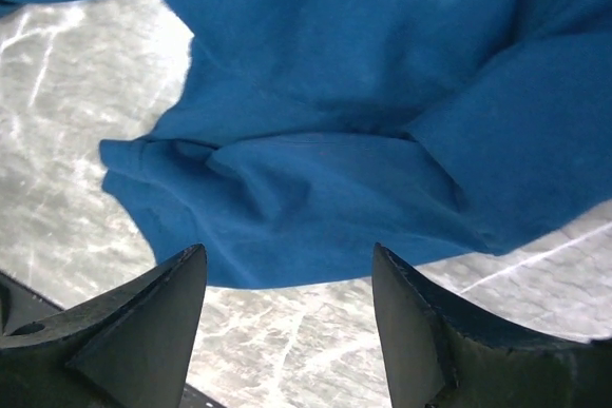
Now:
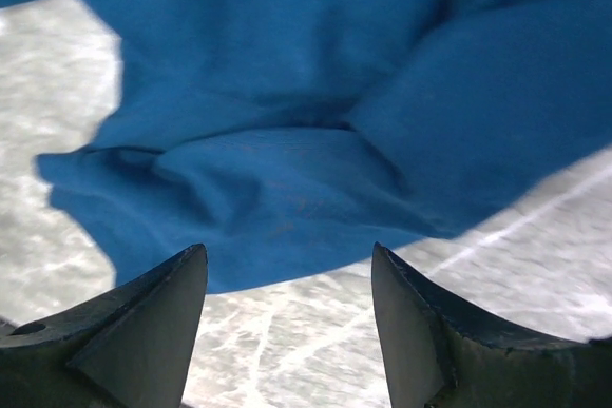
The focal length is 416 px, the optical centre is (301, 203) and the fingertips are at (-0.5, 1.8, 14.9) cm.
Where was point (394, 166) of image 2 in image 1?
[452, 179]
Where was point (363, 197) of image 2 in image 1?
[414, 207]
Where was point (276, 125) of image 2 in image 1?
[334, 131]
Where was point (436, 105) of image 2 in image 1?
[499, 123]
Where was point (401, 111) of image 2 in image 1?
[464, 125]
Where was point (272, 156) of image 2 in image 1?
[327, 160]
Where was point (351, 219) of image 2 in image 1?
[397, 227]
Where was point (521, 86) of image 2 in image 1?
[586, 111]
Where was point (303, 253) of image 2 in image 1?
[343, 257]
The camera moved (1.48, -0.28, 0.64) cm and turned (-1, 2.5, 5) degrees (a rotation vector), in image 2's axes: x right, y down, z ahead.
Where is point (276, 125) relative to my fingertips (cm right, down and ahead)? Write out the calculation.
In image 1: (334, 131)
Lens distortion: small
Without the rotation = (334, 131) rotated by (1, -2.5, -5) degrees = (309, 122)
Shift in x = 309 − 276 = 33 px
Pixels from centre = 309 − 301 = 8 px
Depth = (focal length × move right − pixels from centre × move ahead) / shift = (416 × 1.48 − 8 × 0.64) / 33 = (615.68 − 5.12) / 33 = 610.56 / 33 = 18.5 cm
Right of the camera = (x − centre x) × depth / focal length = (276 − 301) × 18.5 / 416 = -1.1 cm
Down from the camera = (y − centre y) × depth / focal length = (125 − 203) × 18.5 / 416 = -3.5 cm
From the fingertips = (right, down, depth) − fingertips = (-1.1, -3.5, 18.5) − (-0.5, 1.8, 14.9) = (-0.6, -5.3, 3.6) cm
Would the fingertips close on that exact spot? no
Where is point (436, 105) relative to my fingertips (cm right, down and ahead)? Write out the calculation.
In image 1: (499, 123)
Lens distortion: small
Without the rotation = (499, 123) rotated by (1, -2.5, -5) degrees = (470, 101)
Shift in x = 470 − 436 = 34 px
Pixels from centre = 470 − 301 = 169 px
Depth = (focal length × move right − pixels from centre × move ahead) / shift = (416 × 1.48 − 169 × 0.64) / 34 = (615.68 − 108.16) / 34 = 507.52 / 34 = 14.9 cm
Right of the camera = (x − centre x) × depth / focal length = (436 − 301) × 14.9 / 416 = 4.8 cm
Down from the camera = (y − centre y) × depth / focal length = (105 − 203) × 14.9 / 416 = -3.5 cm
From the fingertips = (right, down, depth) − fingertips = (4.8, -3.5, 14.9) − (-0.5, 1.8, 14.9) = (5.3, -5.3, 0.0) cm
Would the fingertips close on that exact spot? no
